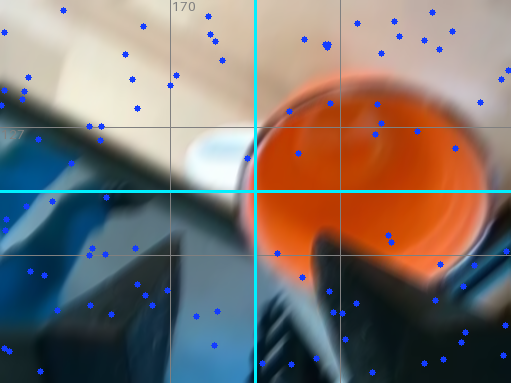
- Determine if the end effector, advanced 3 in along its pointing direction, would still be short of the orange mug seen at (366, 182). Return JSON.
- {"result": true}
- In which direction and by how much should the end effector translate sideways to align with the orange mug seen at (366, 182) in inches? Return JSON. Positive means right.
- {"right_in": 3.1}
